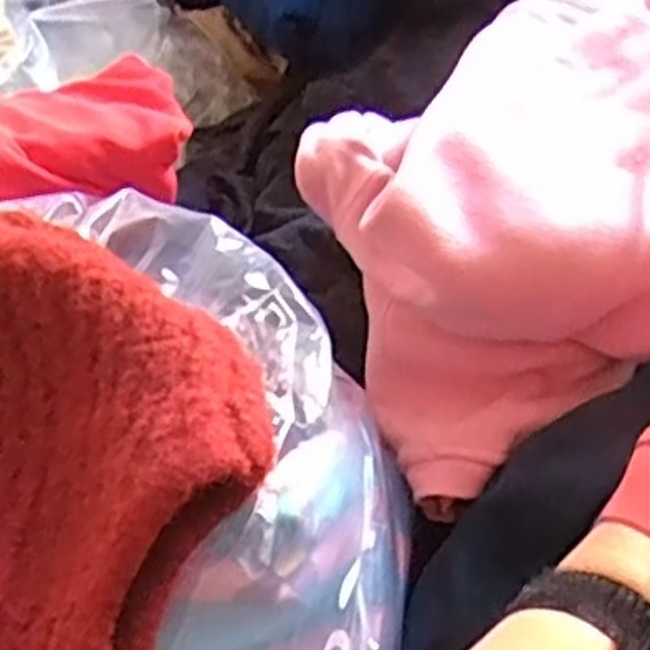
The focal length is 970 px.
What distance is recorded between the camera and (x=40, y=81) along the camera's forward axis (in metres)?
0.707

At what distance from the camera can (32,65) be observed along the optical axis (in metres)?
0.717

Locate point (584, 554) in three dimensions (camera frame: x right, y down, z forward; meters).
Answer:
(0.090, 0.079, 0.337)

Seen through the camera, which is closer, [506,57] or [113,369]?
[113,369]

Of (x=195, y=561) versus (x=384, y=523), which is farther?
(x=384, y=523)

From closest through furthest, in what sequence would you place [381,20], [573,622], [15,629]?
[573,622], [15,629], [381,20]

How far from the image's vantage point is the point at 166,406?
14.69 inches

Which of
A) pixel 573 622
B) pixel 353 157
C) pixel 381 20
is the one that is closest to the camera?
pixel 573 622

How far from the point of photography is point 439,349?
55.5cm

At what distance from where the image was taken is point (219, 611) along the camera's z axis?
0.421 metres

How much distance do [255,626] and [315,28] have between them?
0.399 metres

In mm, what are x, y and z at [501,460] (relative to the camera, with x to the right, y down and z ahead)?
(96, 73, 531)

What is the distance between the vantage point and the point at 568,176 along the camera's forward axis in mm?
470

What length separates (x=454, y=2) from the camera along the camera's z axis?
2.103ft

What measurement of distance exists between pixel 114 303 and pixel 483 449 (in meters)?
0.225

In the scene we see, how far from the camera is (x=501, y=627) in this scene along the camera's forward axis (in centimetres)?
31.9

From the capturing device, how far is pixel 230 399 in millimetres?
381

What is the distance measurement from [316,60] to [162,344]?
32.1 centimetres

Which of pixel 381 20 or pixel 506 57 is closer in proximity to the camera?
pixel 506 57

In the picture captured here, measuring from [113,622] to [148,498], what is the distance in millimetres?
47

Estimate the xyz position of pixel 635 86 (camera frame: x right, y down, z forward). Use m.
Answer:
(0.164, -0.125, 0.498)

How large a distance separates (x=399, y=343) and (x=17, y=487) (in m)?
0.239

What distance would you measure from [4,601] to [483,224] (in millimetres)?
262
